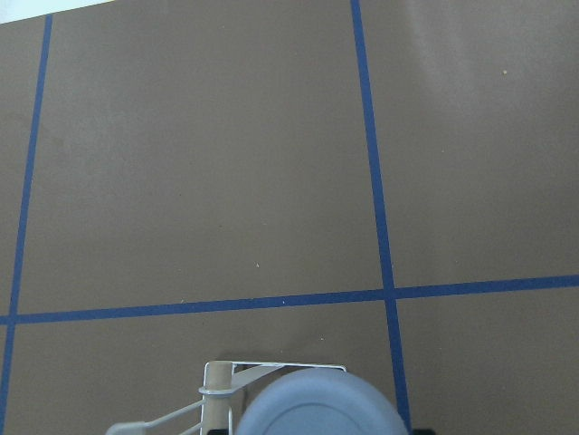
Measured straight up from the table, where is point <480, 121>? 0 mm
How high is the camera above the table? 408 mm
